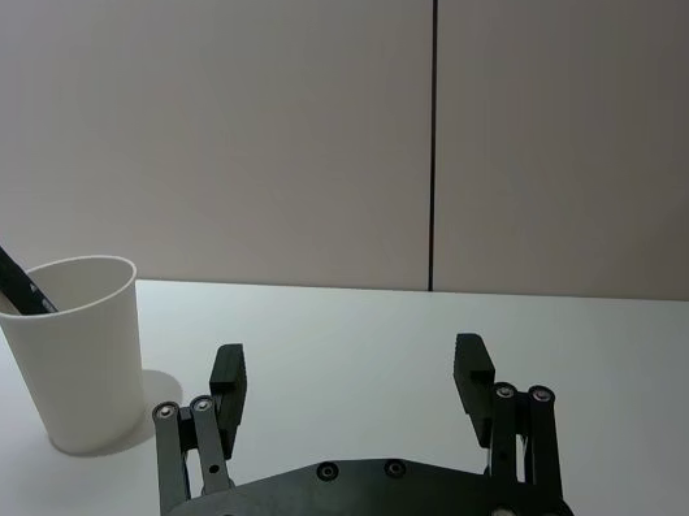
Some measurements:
- i need the depth for the plain white paper cup located at (76, 354)
No need to be exact. Use a full sentence.
- Measured from the camera, the plain white paper cup located at (76, 354) is 31 cm away.
- i need the depth for the pen located at (7, 274)
No need to be exact. Use a full sentence.
- Measured from the camera, the pen located at (7, 274) is 32 cm away.
- What length does the plain white paper cup located at (76, 354) have? No need to be exact. Use a full sentence.
- The overall length of the plain white paper cup located at (76, 354) works out to 13 cm.
